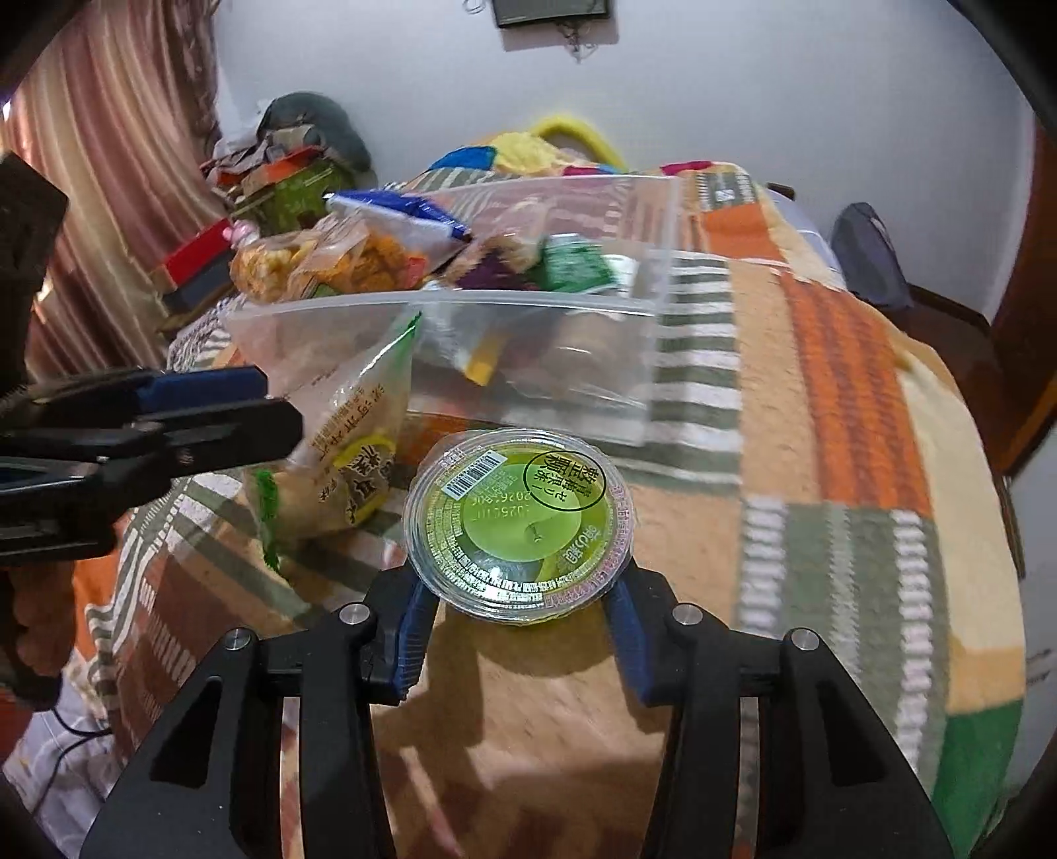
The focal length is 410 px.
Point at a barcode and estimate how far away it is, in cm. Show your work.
Location: (489, 460)
Endpoints: (448, 495), (498, 453)
Size in the image = √((498 - 448)² + (495 - 453)²) = 65 px
Real size ≈ 1.8 cm
Distance from the camera = focal length × real size / size in the image = 410 × 1.8 / 65 = 11.4 cm
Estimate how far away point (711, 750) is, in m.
0.042
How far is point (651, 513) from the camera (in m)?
0.144
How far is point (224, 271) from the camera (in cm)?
91.3
